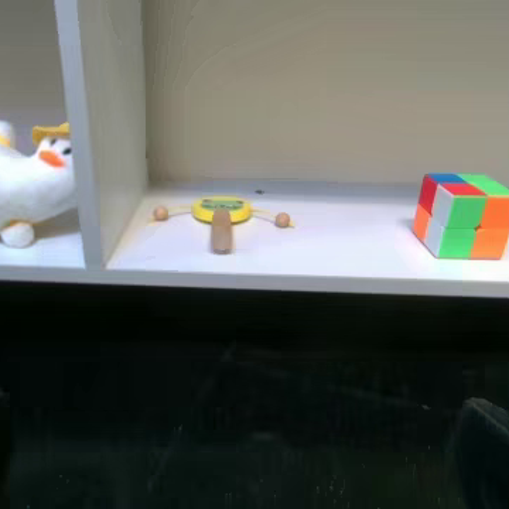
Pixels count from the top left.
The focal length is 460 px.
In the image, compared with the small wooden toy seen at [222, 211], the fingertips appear lower.
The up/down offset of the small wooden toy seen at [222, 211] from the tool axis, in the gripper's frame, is 7.4 cm down.
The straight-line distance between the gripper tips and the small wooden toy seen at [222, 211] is 29.3 cm.
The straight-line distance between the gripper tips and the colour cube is 28.0 cm.
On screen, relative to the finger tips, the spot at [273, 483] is lower.
